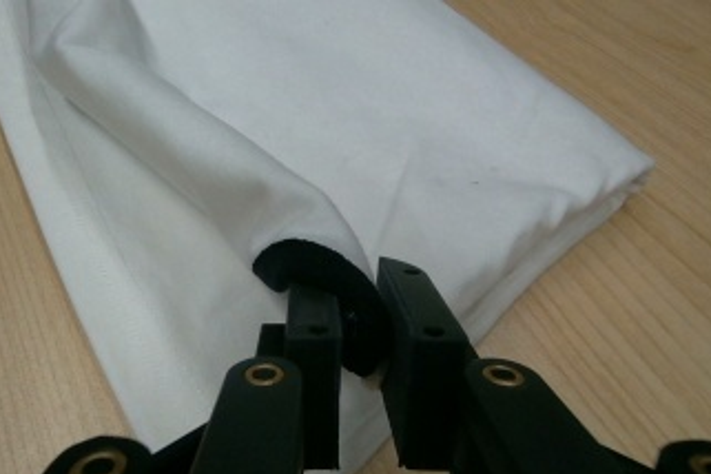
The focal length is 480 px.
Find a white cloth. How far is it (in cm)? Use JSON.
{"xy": [433, 127], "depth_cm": 18.2}
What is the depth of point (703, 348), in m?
0.144
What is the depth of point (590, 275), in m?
0.156
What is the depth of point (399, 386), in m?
0.080
